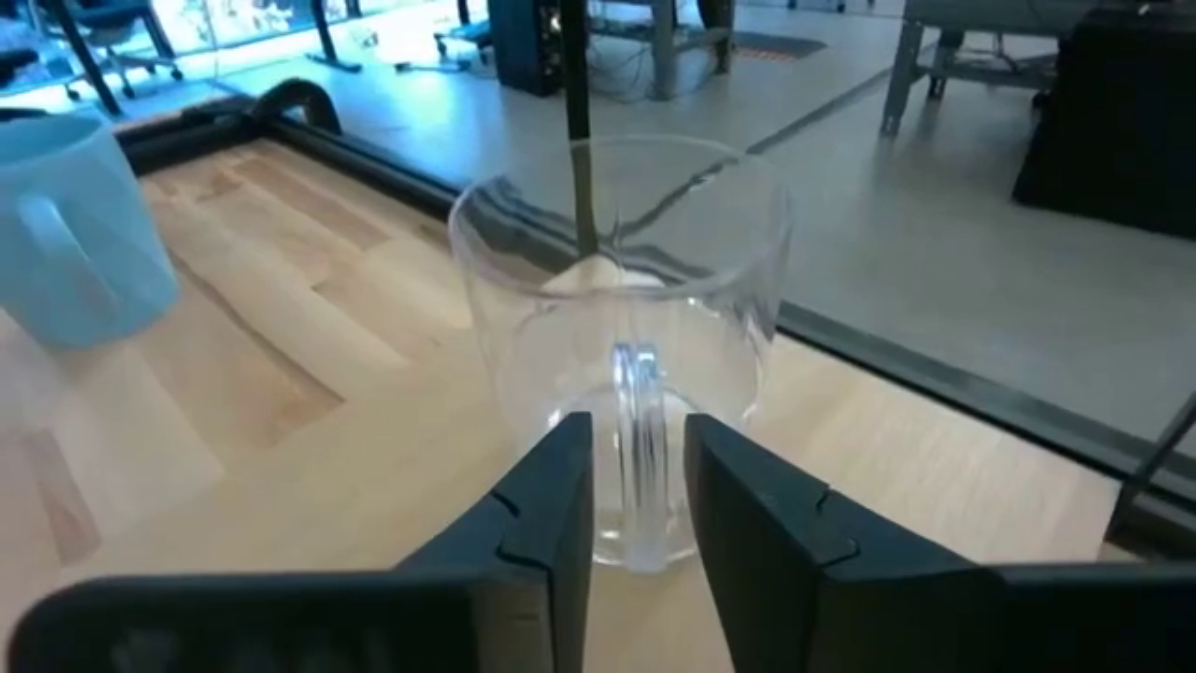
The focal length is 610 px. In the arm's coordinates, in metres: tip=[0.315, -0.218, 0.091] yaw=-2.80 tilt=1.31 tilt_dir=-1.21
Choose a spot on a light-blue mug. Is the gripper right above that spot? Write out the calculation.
Light-blue mug: at (77, 223)
Going straight down, the gripper lands at: (654, 438)
Error right in the picture ≈ -0.260 m
Error up in the picture ≈ 0.184 m
Picture right, in the arm's axes = (cos(yaw), sin(yaw)) = (cos(-2.80), sin(-2.80)) = (-0.942, -0.335)
Picture up, in the arm's axes = (-sin(yaw), cos(yaw)) = (0.335, -0.942)
Move = error right × picture right + error up × picture up = -0.260 × (-0.942, -0.335) + 0.184 × (0.335, -0.942) = (0.307, -0.086) m
Goal = tip + move = (0.315, -0.218) + (0.307, -0.086) = (0.622, -0.304) m
Length of the move = √(0.307² + (-0.086)²) = 0.319 m
Lined up (within 0.02 m)? 0.319 ≥ 0.02, so no
